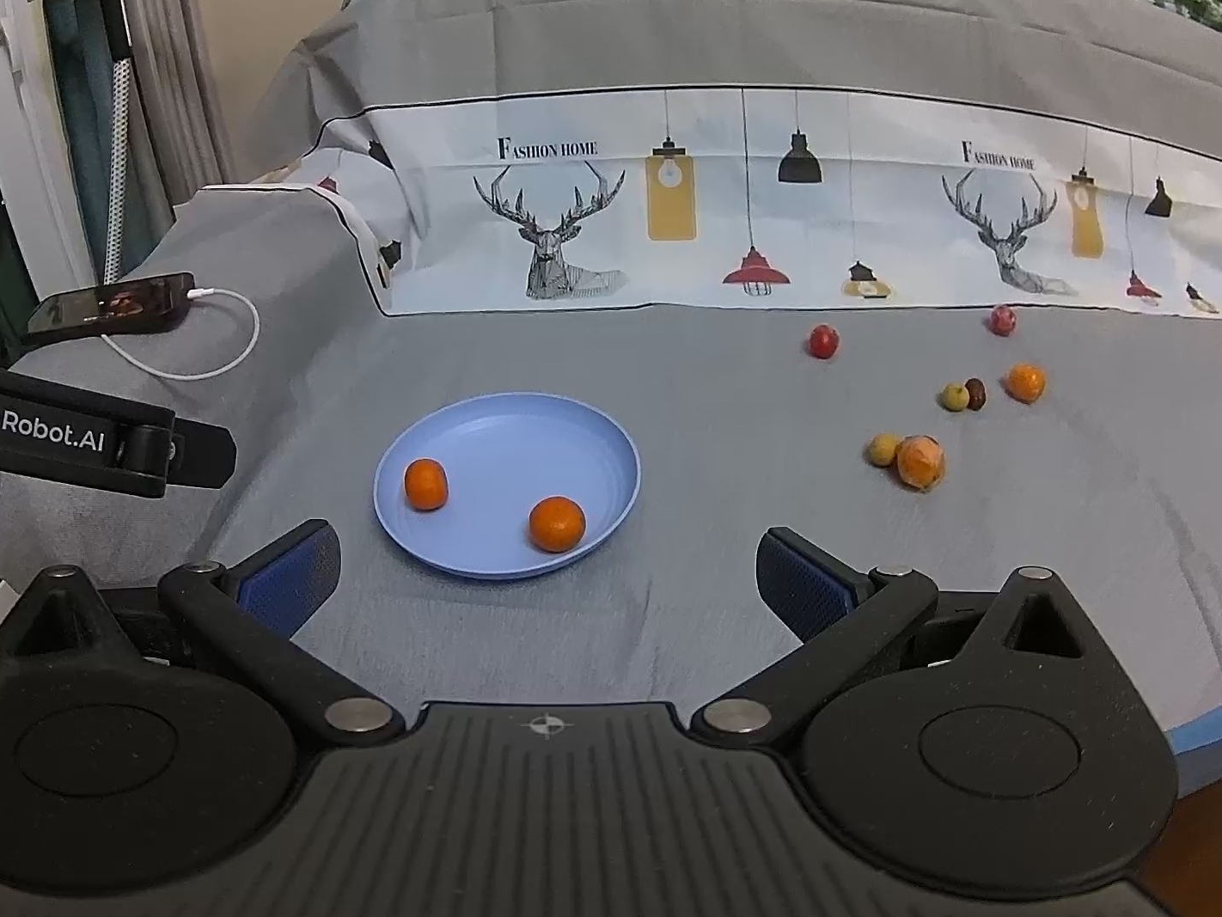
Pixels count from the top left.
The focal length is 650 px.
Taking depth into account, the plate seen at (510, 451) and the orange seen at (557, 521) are 10.8 cm apart.
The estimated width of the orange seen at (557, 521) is 3.8 cm.
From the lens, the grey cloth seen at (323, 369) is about 61.8 cm away.
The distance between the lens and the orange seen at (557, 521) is 41.5 cm.
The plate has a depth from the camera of 51.1 cm.
